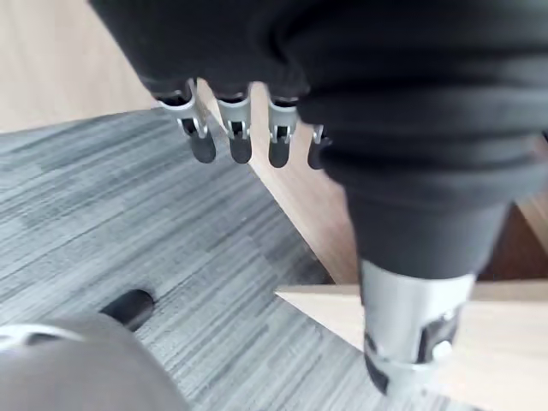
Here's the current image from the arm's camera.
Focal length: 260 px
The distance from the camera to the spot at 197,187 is 57.0 centimeters.
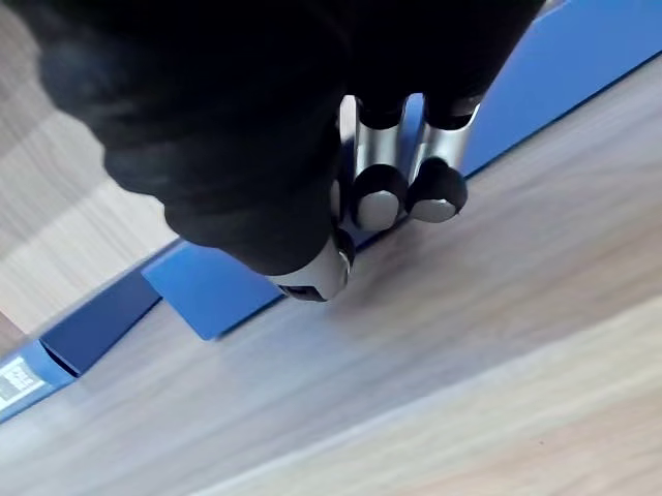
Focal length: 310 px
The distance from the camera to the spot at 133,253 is 44.1 centimeters.
